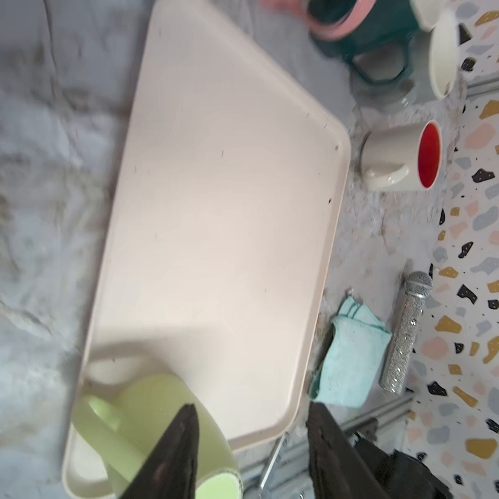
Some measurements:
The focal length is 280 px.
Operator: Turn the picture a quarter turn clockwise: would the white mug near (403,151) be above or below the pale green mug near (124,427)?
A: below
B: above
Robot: A
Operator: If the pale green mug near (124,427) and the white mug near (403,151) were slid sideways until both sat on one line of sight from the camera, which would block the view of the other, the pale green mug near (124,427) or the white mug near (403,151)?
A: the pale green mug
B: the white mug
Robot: A
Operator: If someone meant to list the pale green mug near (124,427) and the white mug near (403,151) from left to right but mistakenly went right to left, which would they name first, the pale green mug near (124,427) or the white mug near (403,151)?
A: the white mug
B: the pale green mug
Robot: A
